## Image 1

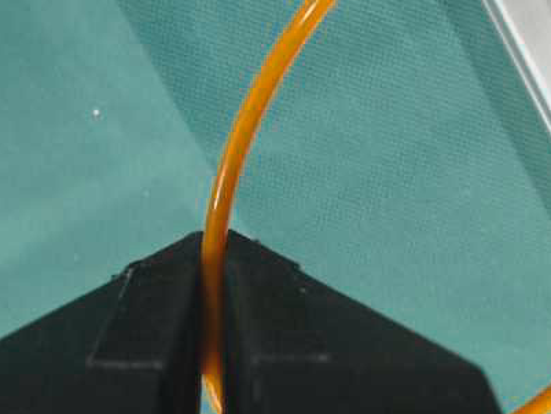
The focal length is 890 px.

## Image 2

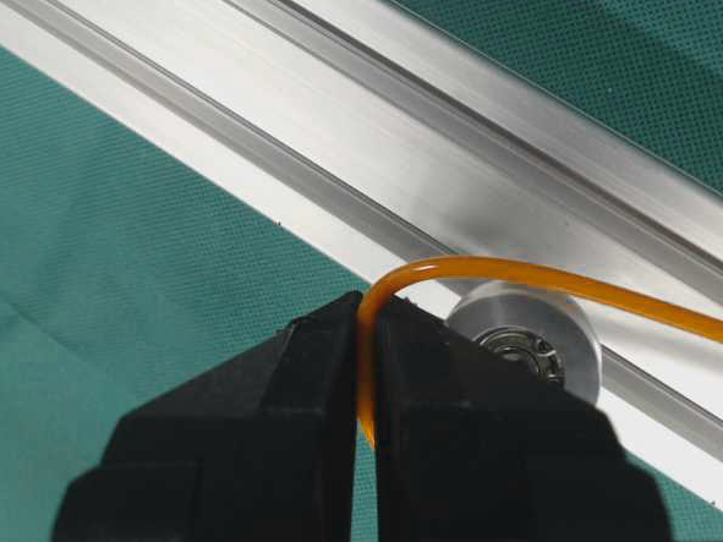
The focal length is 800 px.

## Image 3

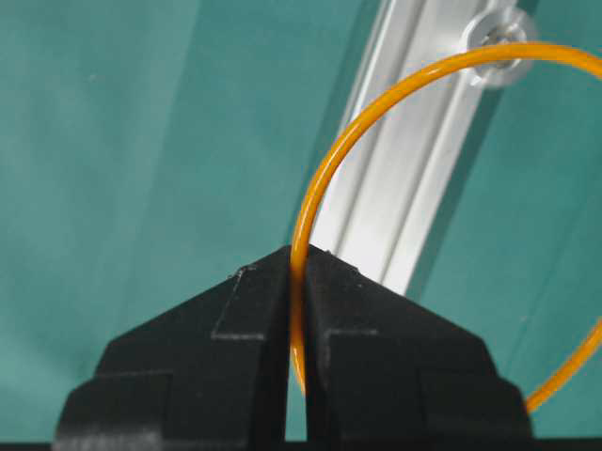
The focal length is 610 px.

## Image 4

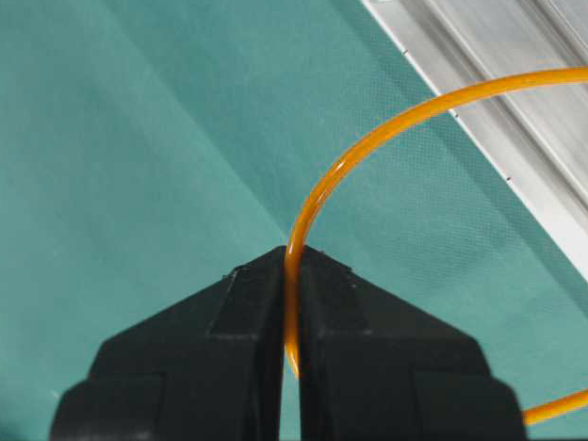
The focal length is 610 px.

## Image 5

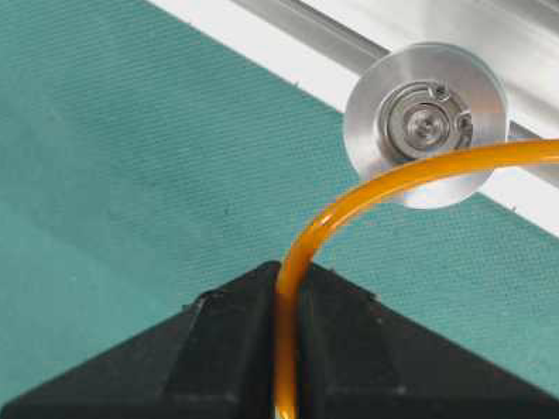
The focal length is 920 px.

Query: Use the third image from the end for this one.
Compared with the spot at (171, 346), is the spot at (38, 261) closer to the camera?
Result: No.
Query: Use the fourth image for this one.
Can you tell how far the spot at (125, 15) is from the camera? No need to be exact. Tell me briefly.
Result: Somewhere near 28 cm.
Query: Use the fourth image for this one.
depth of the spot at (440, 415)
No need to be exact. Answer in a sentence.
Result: The depth is 7 cm.
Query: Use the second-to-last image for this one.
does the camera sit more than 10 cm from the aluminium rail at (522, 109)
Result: Yes.
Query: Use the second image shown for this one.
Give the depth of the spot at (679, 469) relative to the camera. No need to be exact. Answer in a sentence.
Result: The depth is 20 cm.
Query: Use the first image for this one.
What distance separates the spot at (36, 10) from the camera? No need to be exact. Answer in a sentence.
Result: The spot at (36, 10) sits about 26 cm away.
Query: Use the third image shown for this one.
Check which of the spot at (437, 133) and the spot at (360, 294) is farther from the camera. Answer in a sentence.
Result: The spot at (437, 133) is the farther one.
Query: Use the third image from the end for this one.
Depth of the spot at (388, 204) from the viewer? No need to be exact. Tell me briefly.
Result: 32 cm.
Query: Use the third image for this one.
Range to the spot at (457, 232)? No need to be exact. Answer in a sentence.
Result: I'd estimate 36 cm.
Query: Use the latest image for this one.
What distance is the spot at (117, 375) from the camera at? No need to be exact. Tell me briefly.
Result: 9 cm, roughly.
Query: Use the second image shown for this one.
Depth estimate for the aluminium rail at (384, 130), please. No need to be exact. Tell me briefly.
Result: 20 cm.
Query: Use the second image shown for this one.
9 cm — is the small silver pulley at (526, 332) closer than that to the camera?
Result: No.
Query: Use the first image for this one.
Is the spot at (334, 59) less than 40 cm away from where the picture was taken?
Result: Yes.
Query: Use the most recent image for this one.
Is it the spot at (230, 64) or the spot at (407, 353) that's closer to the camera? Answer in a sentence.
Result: It's the spot at (407, 353).
